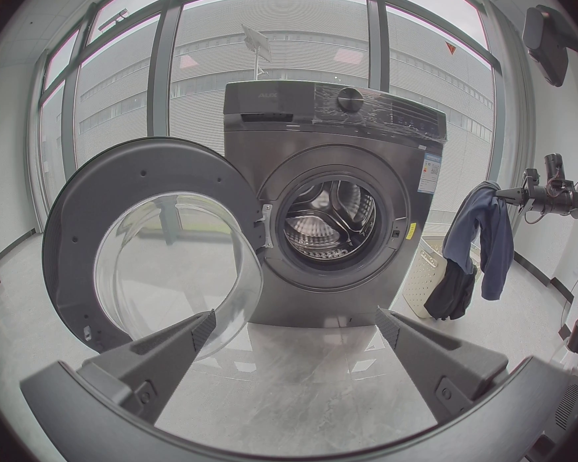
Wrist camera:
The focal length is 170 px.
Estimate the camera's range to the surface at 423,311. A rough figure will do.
That's 63 cm.
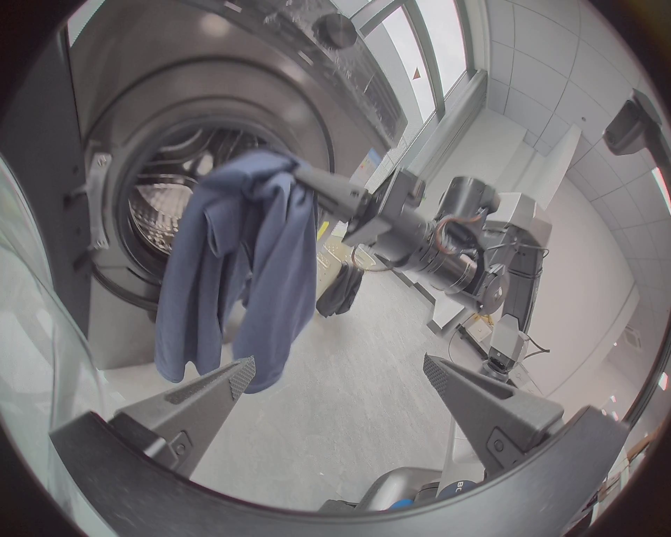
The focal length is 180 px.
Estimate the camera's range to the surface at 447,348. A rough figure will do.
That's 156 cm.
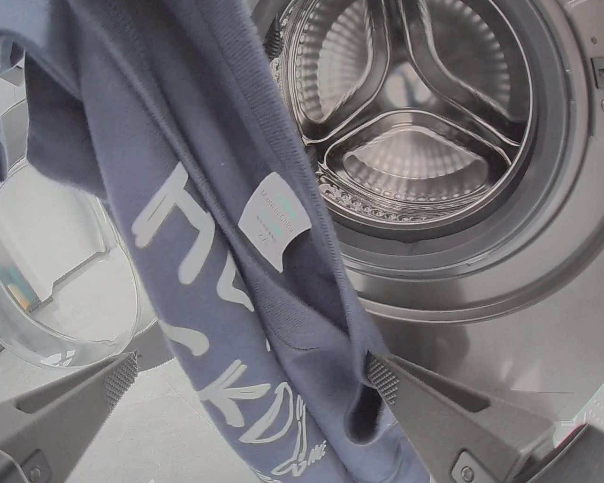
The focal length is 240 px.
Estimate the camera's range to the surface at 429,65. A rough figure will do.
That's 33 cm.
